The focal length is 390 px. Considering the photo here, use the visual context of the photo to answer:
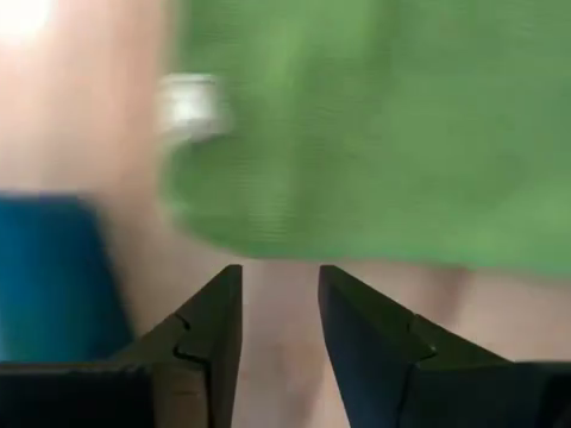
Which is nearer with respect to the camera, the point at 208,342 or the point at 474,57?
the point at 208,342

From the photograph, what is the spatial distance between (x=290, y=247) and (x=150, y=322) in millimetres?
93

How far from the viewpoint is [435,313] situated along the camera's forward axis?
0.163m

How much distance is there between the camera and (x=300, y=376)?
0.601 feet

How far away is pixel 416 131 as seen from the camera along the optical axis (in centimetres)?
14.8

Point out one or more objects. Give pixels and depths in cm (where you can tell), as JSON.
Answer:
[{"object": "white tag", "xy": [192, 106]}, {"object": "cloth", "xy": [405, 131], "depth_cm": 14.9}]

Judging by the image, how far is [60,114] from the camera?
193 millimetres

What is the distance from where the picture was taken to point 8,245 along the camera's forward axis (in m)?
0.142

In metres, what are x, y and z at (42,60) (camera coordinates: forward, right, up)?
(0.190, -0.127, 0.080)

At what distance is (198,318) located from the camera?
7.1cm

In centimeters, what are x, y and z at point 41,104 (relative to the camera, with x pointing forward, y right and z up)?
(19.5, -13.1, 5.9)

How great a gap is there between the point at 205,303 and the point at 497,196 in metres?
0.119

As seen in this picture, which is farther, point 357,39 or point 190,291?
point 190,291

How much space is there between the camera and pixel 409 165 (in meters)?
0.150

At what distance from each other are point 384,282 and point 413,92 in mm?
76

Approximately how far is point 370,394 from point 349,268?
0.313ft

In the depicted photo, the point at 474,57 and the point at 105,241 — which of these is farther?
the point at 105,241

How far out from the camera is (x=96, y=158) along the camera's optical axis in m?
0.192
